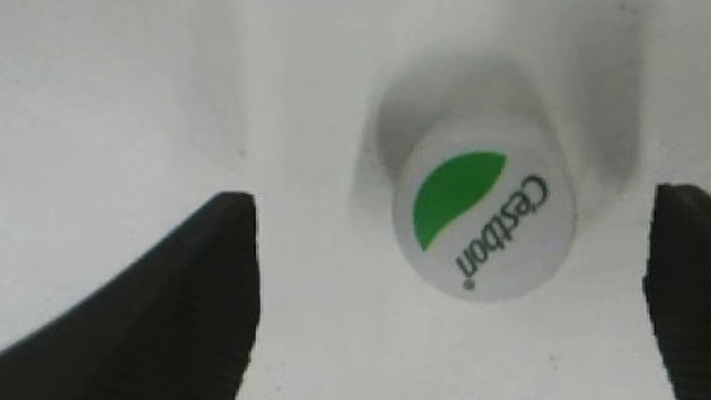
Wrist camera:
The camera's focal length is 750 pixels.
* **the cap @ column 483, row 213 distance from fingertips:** 0.8 centimetres
